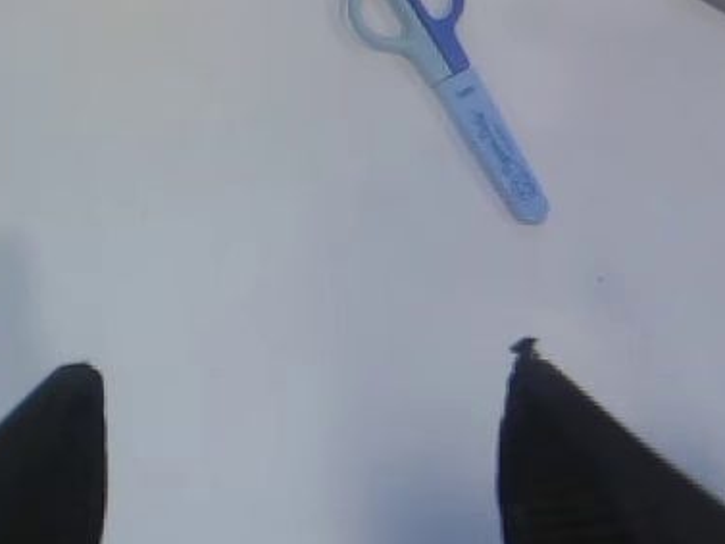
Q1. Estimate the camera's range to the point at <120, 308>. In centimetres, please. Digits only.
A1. 34

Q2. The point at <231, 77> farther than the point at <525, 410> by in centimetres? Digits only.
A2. 26

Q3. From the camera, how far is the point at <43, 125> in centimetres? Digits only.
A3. 35

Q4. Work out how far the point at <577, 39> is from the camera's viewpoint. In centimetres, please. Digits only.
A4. 41

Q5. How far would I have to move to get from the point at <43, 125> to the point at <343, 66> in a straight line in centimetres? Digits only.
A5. 12

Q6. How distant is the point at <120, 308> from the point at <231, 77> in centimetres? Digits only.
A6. 10

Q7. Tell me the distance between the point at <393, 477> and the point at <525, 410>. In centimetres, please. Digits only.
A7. 25

